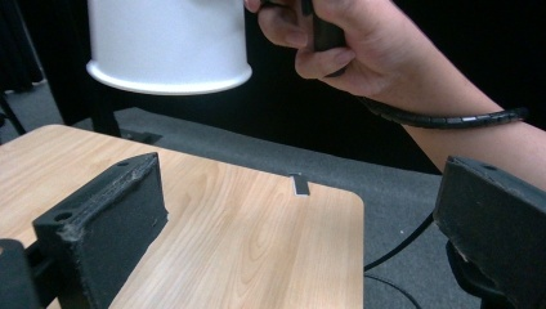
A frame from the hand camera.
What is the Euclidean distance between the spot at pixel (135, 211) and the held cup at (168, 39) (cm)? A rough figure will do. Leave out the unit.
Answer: 9
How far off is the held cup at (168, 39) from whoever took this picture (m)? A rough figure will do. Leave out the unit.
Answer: 0.13
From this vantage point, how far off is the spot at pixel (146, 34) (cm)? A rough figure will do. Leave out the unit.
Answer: 13
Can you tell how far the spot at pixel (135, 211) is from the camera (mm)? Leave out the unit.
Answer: 76
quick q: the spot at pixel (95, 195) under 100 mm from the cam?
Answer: yes
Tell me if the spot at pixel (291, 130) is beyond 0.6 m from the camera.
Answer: yes
